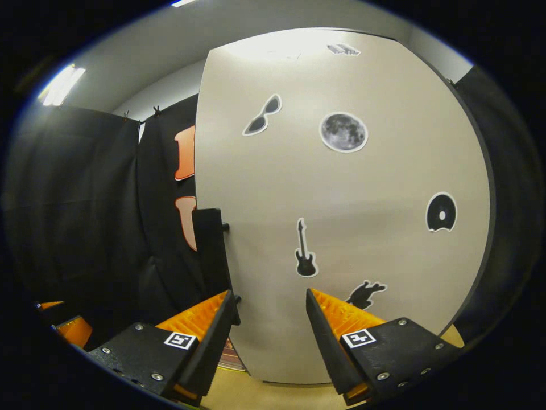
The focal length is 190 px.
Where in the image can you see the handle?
(210,250)

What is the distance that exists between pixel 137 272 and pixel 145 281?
59 mm

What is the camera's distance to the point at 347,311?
0.093 m

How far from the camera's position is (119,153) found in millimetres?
651

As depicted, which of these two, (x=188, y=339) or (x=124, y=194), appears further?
(x=124, y=194)

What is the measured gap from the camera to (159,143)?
68.6cm

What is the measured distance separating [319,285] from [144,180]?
83.1 cm

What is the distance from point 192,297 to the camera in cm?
64.9

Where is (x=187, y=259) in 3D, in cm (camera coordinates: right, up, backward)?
(-34.0, -24.6, -64.4)

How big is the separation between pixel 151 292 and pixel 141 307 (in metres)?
0.182

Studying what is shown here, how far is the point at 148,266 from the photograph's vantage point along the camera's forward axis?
0.633m

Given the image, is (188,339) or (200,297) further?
(200,297)

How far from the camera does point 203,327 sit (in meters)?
0.078

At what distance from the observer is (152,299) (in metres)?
0.644

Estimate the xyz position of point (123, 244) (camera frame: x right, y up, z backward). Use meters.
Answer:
(-0.704, -0.206, -0.623)

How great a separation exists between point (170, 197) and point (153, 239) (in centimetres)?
21.7

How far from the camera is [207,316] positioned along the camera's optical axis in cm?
9.2

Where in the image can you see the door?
(347, 199)
